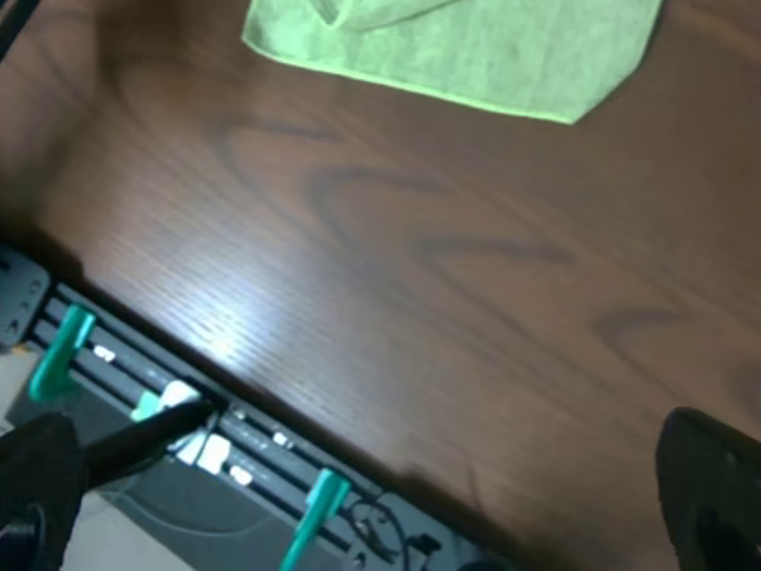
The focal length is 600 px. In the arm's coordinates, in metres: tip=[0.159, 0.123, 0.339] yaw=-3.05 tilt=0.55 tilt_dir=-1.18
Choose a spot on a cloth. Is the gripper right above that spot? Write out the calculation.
Cloth: at (479, 6)
Going straight down, the gripper lands at: (445, 327)
Gap right in the picture ≈ 0.026 m
Gap up in the picture ≈ 0.241 m
Picture right, in the arm's axes = (cos(yaw), sin(yaw)) = (cos(-3.05), sin(-3.05)) = (-0.996, -0.091)
Picture up, in the arm's axes = (-sin(yaw), cos(yaw)) = (0.091, -0.996)
Move = gap right × picture right + gap up × picture up = 0.026 × (-0.996, -0.091) + 0.241 × (0.091, -0.996) = (-0.004, -0.242) m
Goal = tip + move = (0.159, 0.123) + (-0.004, -0.242) = (0.155, -0.119) m
Distance to move = √((-0.004)² + (-0.242)²) = 0.242 m
Lined up (within 0.02 m)? 0.242 ≥ 0.02, so no
